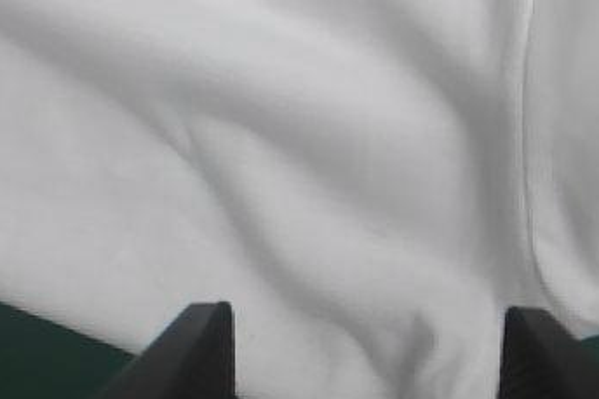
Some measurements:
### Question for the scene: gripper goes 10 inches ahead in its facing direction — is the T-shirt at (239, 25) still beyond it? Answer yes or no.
No

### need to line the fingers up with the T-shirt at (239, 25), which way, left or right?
Left

